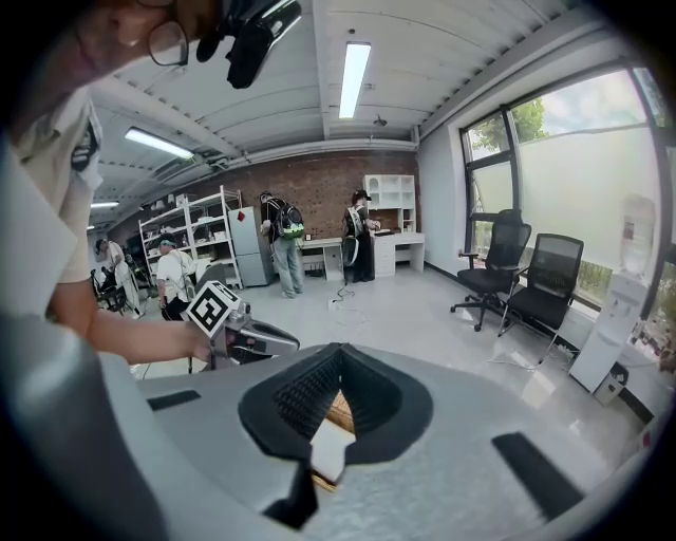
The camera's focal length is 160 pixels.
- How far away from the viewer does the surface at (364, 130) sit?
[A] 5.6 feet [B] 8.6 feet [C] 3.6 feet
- B
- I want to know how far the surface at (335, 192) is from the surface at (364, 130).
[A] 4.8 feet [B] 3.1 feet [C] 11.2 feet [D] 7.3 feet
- A
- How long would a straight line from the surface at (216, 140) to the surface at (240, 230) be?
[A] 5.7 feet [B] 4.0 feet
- A
